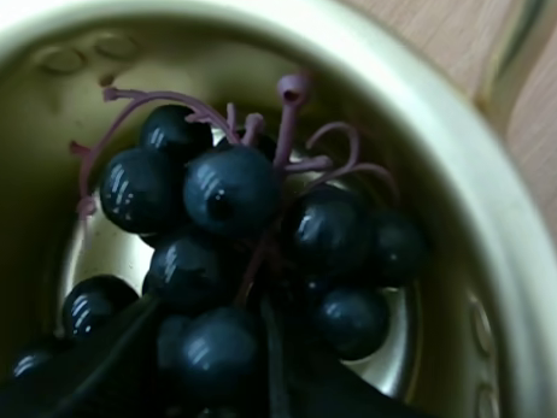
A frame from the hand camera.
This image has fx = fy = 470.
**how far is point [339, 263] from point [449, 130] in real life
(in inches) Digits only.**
2

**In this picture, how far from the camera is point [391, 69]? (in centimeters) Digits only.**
7

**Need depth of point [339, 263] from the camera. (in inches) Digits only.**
4

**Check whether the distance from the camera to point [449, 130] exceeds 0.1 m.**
no

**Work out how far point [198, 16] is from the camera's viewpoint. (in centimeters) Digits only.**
8

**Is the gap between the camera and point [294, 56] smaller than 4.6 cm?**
no

